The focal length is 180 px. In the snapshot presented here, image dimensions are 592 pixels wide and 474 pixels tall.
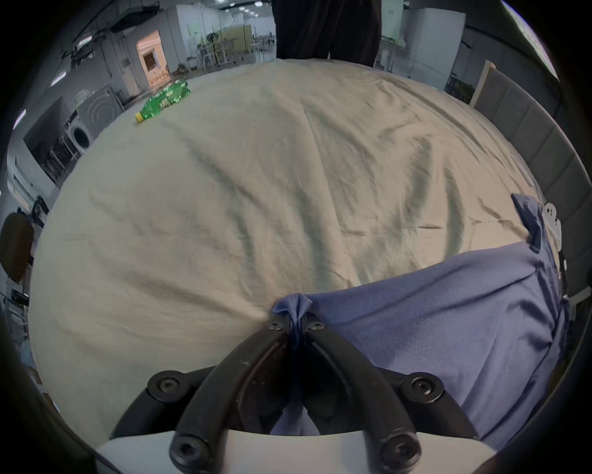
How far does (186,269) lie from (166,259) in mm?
21

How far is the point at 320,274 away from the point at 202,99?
15.36 inches

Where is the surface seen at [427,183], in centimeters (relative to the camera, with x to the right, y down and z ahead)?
(12.8, -5.3, 13.6)

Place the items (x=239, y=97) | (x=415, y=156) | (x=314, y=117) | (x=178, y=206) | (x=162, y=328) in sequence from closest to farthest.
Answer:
(x=162, y=328) → (x=178, y=206) → (x=415, y=156) → (x=314, y=117) → (x=239, y=97)

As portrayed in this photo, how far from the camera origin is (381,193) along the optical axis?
128 millimetres

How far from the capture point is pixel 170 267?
0.334ft

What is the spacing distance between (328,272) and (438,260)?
3.89 inches

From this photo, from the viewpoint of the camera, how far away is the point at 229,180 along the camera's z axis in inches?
5.29

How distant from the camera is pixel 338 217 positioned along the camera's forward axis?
0.118 meters

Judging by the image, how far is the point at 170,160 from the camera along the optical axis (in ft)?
0.507

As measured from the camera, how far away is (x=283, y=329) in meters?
0.081

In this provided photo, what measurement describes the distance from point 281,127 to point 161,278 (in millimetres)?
184

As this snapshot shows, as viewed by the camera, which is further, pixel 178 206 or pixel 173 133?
pixel 173 133

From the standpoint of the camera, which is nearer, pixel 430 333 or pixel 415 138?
pixel 430 333

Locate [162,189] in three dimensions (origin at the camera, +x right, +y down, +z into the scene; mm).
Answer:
(-130, -47, 135)

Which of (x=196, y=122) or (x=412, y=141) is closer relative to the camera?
(x=412, y=141)

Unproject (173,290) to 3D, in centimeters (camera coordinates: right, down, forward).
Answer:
(-8.1, 3.5, 9.5)

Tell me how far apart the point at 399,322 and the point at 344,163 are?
0.133 m

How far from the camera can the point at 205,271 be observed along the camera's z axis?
3.99 inches

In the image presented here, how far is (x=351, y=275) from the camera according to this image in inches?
4.18

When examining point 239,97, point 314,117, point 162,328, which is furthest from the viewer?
point 239,97

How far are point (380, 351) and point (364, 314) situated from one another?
29 mm

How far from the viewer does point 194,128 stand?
0.607 feet
